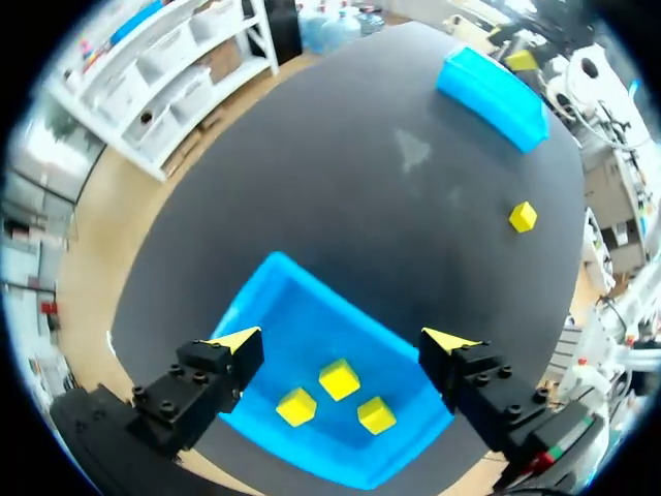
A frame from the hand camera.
The spot at <388, 415> has a depth from the camera of 17.7 centimeters.
Of the spot at <395, 256> and the spot at <313, 92>, the camera is farther from the spot at <313, 92>.
From the viewpoint of this photo, the spot at <274, 91> is 28.3 centimeters away.
